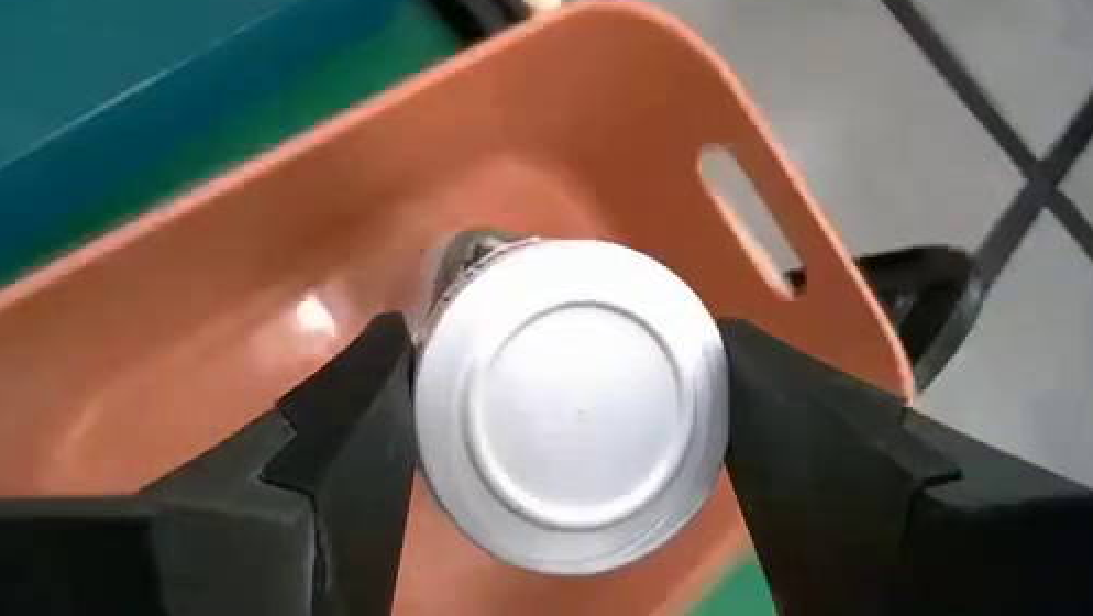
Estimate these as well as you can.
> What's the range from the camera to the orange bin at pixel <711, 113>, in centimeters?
19.3 centimeters
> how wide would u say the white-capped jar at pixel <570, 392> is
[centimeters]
4.1 centimeters
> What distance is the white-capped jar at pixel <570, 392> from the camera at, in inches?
3.6 inches
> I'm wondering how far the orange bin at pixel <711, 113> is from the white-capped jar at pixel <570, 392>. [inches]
4.9 inches
